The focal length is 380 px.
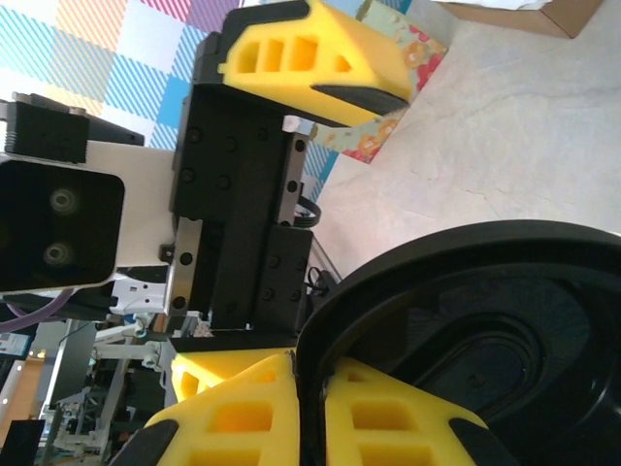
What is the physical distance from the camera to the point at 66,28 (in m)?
0.581

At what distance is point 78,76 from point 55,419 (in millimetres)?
3415

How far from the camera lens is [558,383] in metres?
0.095

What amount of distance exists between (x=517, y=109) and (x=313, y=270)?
1.380 ft

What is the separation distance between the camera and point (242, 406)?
0.231 ft

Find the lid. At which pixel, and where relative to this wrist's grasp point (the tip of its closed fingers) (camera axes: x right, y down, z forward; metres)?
(475, 330), offset (0.039, -0.012, -0.003)

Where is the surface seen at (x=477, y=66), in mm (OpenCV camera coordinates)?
(223, -217, 490)

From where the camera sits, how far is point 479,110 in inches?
18.49

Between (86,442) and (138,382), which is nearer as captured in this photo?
(86,442)

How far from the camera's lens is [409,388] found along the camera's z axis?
0.073 m

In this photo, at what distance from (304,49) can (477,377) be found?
10.3 cm

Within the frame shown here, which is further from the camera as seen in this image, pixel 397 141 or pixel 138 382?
pixel 138 382

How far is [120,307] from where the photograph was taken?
485 mm

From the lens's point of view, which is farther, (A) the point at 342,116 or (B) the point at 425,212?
(B) the point at 425,212

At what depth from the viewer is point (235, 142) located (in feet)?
0.525

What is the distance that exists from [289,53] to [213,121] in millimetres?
51

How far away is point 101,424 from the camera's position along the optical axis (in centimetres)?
320.3

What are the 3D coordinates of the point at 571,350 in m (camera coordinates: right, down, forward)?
(0.064, 0.028, 0.092)
